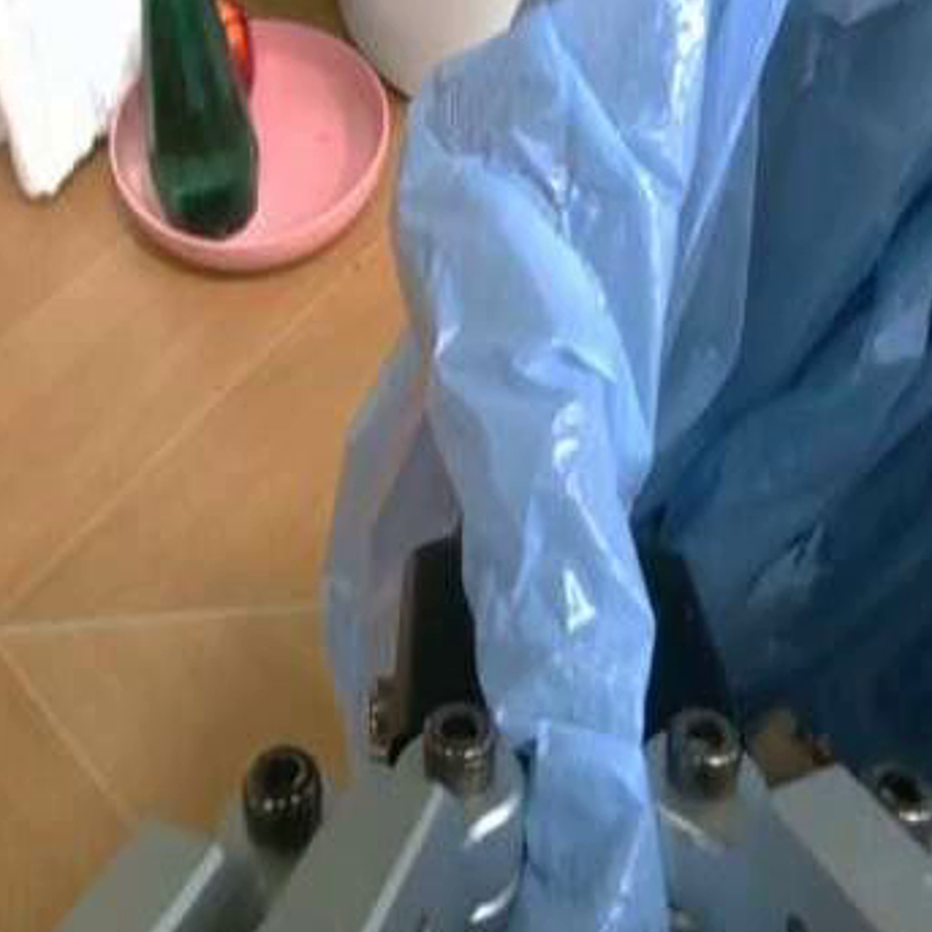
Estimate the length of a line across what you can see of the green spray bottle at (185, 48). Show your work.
Actual span ≈ 5.5 cm
Endpoints: (143, 54), (230, 43)
Span in the image = √((230 − 143)² + (54 − 43)²) = 88 px
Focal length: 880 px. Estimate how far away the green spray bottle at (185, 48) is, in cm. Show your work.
Distance = focal length × actual span ÷ span in the image = 880 × 5.5 ÷ 88 = 55.0 cm
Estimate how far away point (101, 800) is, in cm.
46.0
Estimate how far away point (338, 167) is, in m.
0.668
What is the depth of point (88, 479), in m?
0.549
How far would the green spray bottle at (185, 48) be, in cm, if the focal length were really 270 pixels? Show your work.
Distance = focal length × actual span ÷ span in the image = 270 × 5.5 ÷ 88 = 16.9 cm
